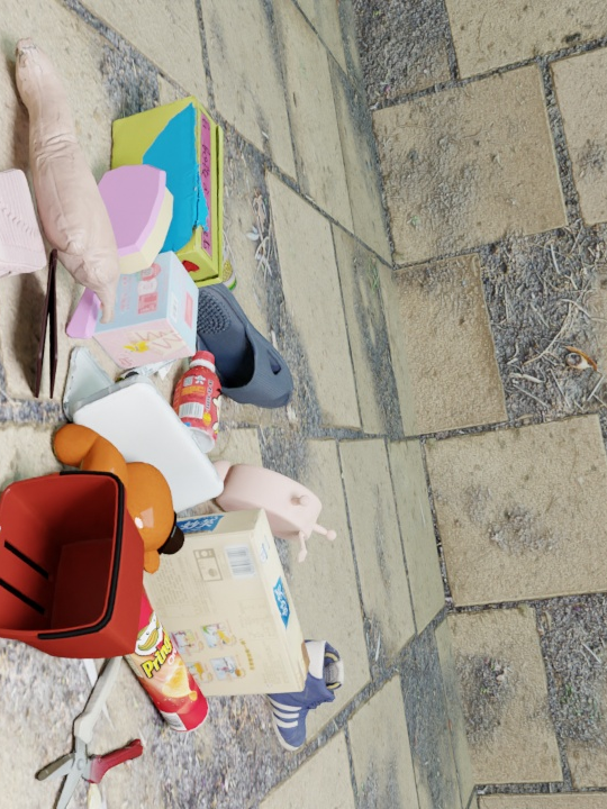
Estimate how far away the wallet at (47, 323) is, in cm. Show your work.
Edge pixels: (53, 250), (43, 391)
Actual size parallel to the image plane ≈ 13.4 cm
Size in pixels = √((53 − 43)² + (391 − 250)²) = 141 px
Focal length ≈ 1030 px
Distance = focal length × actual size ÷ size in pixels = 1030 × 13.4 ÷ 141 = 97.9 cm
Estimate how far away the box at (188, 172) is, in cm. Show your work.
Edge pixels: (190, 96), (204, 286)
Actual size parallel to the image plane ≈ 22.7 cm
Size in pixels = √((204 − 190)² + (286 − 96)²) = 191 px
Distance = focal length × actual size ÷ size in pixels = 1030 × 22.7 ÷ 191 = 122.4 cm
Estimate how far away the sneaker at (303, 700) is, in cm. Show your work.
Edge pixels: (335, 648), (277, 734)
Actual size parallel to the image plane ≈ 14.5 cm
Size in pixels = √((335 − 277)² + (734 − 648)²) = 104 px
Distance = focal length × actual size ÷ size in pixels = 1030 × 14.5 ÷ 104 = 143.6 cm
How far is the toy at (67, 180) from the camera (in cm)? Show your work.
Edge pixels: (17, 47), (109, 323)
Actual size parallel to the image plane ≈ 29.3 cm
Size in pixels = √((109 − 17)² + (323 − 47)²) = 291 px
Distance = focal length × actual size ÷ size in pixels = 1030 × 29.3 ÷ 291 = 103.7 cm
